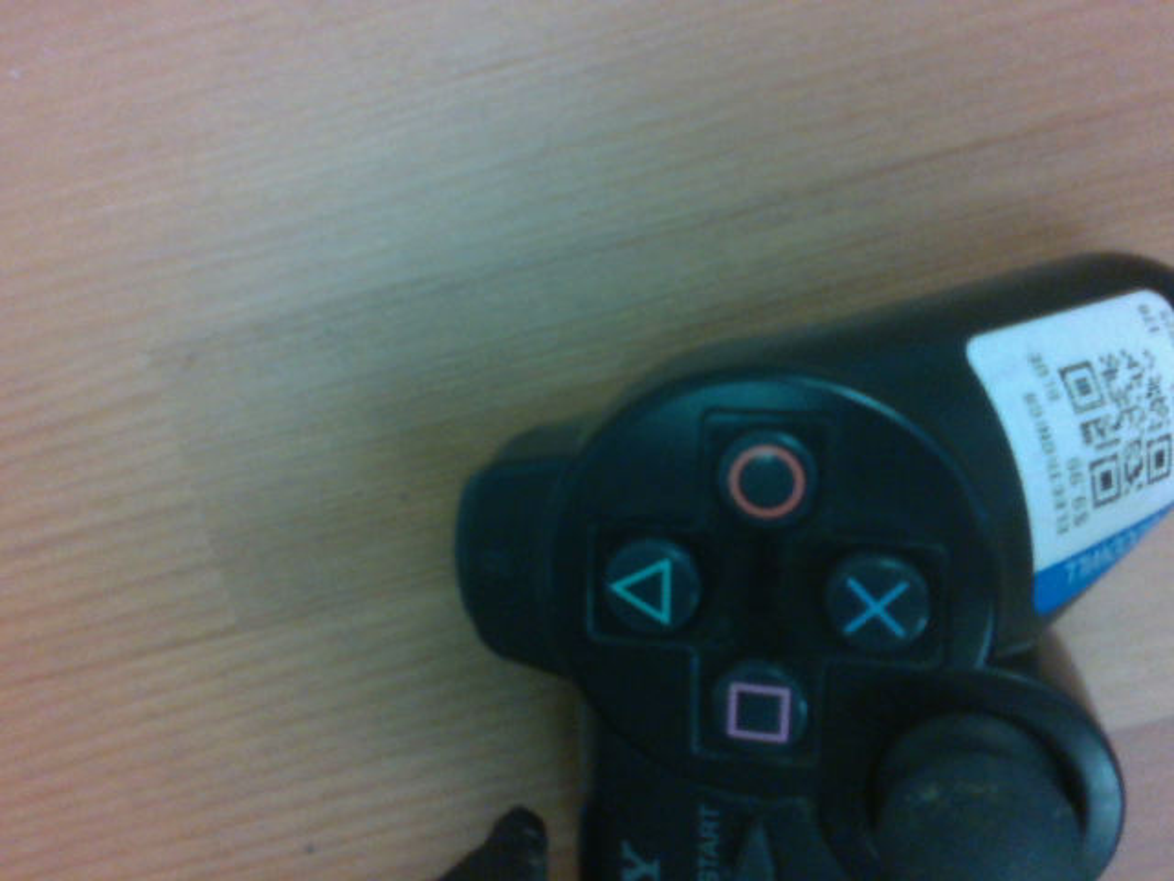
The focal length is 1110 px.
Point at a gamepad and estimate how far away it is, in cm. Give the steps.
Pixel: (797, 568)
Opposite edges: (459, 568), (1107, 568)
Apparent size = 1107 - 459 = 648 px
True size ≈ 6.9 cm
Distance from the camera = focal length · true size / apparent size = 1110 · 6.9 / 648 = 11.8 cm
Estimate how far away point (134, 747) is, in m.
0.157
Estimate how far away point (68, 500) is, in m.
0.150
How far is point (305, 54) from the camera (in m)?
0.138
